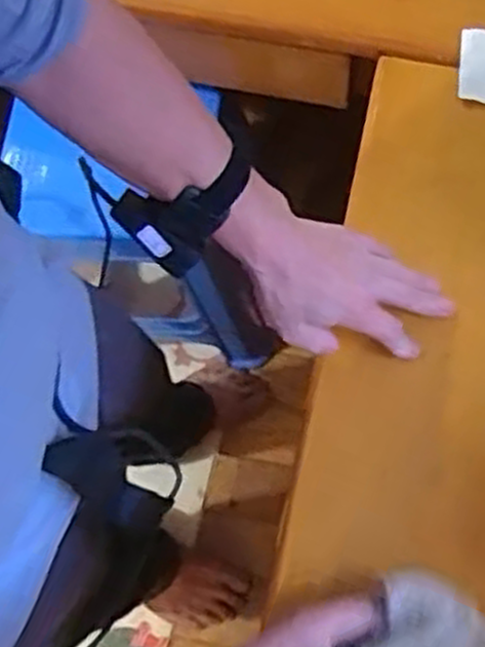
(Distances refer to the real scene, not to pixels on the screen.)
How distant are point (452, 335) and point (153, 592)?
83.3 centimetres

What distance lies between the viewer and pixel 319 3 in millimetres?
809

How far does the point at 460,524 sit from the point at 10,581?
31.7 centimetres

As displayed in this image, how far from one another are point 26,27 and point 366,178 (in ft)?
1.190

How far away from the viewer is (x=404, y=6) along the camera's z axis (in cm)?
80.2

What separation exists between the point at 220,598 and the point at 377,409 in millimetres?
763

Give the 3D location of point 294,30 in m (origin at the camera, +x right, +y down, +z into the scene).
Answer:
(0.053, -0.303, 0.809)

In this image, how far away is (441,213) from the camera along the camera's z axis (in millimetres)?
702

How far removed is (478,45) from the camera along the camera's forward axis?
76.8 centimetres

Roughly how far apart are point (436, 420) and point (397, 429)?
0.033 meters

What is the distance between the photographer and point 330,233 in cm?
63.4

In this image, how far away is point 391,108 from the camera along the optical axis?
0.737m

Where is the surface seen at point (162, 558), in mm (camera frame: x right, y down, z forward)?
(-113, 353, 1375)

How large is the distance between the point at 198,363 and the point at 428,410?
80.7cm

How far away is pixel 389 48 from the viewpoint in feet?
2.571

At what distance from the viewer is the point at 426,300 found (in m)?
0.671

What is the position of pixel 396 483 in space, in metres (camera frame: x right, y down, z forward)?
(0.124, 0.122, 0.656)

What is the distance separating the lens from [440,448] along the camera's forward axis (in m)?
0.663
